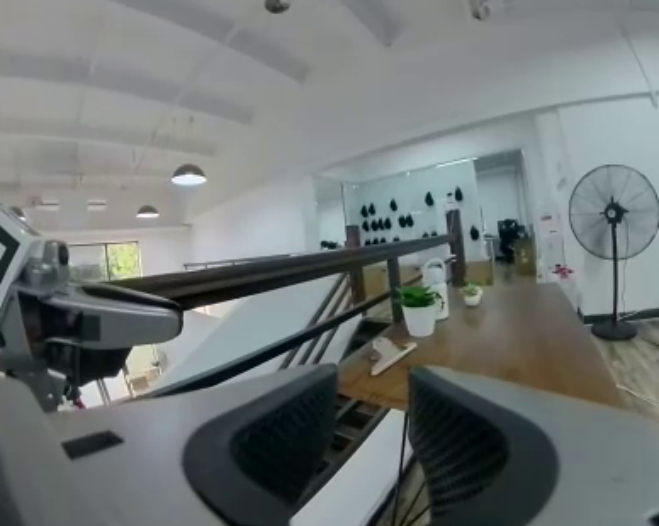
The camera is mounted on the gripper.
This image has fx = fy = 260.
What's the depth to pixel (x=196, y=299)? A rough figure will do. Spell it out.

fifty-two centimetres

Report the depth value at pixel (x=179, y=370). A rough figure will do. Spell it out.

one hundred eighty centimetres

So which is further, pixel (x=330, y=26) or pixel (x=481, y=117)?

pixel (x=330, y=26)

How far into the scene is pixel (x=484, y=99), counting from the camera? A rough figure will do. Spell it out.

one hundred ninety-five centimetres

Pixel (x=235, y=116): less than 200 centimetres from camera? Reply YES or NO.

NO

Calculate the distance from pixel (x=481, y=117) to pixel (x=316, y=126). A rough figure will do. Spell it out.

two hundred thirty-five centimetres

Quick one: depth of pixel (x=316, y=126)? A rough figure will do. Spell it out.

three hundred forty-eight centimetres

